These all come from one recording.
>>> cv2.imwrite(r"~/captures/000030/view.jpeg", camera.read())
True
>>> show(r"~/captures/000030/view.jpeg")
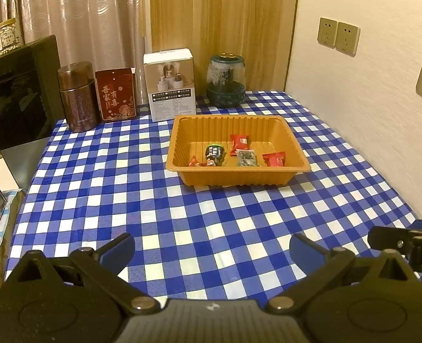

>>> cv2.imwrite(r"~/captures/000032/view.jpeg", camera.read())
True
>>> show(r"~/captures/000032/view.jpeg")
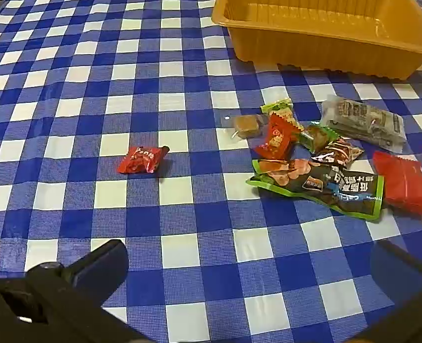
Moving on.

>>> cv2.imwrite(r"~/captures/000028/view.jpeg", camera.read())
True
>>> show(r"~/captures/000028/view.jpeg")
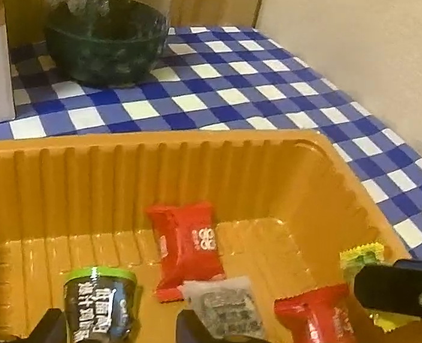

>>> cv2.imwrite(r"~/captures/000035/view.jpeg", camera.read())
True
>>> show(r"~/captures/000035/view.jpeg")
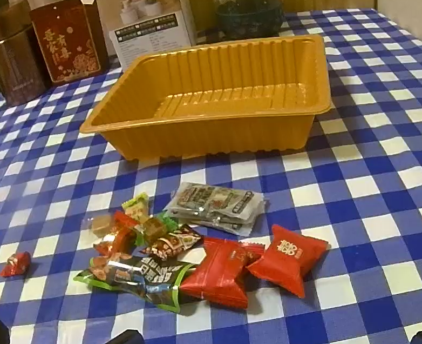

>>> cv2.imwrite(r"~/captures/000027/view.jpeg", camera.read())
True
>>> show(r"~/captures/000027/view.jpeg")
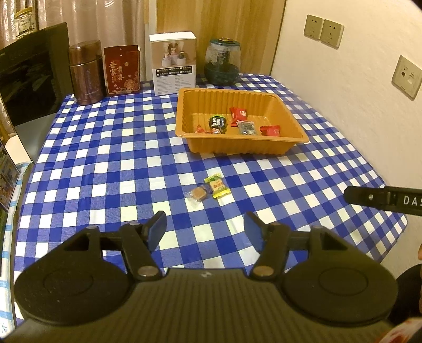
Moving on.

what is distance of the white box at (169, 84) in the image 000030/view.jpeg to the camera 60.8 centimetres
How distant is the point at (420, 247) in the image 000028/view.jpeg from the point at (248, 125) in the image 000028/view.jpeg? 20.2 centimetres
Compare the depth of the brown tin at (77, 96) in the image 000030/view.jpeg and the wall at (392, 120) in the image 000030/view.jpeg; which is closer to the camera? The wall
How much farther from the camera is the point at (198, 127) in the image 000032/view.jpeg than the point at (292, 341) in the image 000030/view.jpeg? 31.1 centimetres
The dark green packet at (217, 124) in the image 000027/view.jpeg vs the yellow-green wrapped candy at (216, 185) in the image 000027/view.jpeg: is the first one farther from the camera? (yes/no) Yes
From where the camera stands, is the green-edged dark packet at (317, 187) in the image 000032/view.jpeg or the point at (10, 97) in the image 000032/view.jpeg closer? The green-edged dark packet at (317, 187) in the image 000032/view.jpeg
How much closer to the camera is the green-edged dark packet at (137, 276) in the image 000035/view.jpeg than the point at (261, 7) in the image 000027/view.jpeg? 23.9 centimetres
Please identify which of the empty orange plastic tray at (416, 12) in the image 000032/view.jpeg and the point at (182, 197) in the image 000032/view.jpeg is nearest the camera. The point at (182, 197) in the image 000032/view.jpeg
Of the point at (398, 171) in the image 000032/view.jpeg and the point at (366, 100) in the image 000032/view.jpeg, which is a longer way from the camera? The point at (366, 100) in the image 000032/view.jpeg
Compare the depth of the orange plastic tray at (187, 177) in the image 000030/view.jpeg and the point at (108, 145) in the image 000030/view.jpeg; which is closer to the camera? The orange plastic tray at (187, 177) in the image 000030/view.jpeg
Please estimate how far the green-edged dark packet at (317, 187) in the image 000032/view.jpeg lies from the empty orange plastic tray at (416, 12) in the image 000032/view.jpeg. 31.0 centimetres
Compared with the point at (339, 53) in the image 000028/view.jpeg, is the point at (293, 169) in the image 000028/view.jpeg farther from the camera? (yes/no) No
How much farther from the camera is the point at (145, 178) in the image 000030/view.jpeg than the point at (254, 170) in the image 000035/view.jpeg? 6.9 centimetres
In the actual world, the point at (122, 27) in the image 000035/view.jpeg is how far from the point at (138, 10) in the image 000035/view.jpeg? 4.2 centimetres
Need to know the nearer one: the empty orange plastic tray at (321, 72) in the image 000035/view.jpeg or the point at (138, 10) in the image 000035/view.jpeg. The empty orange plastic tray at (321, 72) in the image 000035/view.jpeg
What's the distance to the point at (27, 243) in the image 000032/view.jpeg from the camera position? 26.8 centimetres
